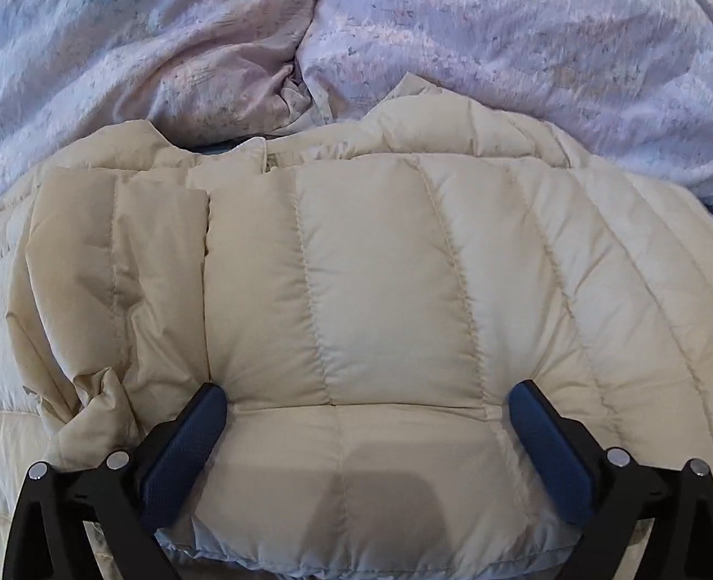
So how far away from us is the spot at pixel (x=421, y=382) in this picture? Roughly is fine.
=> ~104 millimetres
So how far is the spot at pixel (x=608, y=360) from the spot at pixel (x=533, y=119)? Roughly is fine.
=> ~168 millimetres
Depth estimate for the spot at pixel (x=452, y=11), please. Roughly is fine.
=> ~154 millimetres
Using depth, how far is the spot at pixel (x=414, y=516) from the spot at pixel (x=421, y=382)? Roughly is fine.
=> ~42 millimetres
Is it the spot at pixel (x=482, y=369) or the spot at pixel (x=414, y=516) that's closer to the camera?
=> the spot at pixel (x=414, y=516)
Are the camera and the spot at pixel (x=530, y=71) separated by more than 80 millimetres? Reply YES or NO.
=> YES
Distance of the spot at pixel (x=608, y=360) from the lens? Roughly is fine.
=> ~98 millimetres
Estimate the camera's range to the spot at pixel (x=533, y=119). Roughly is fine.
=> ~186 millimetres
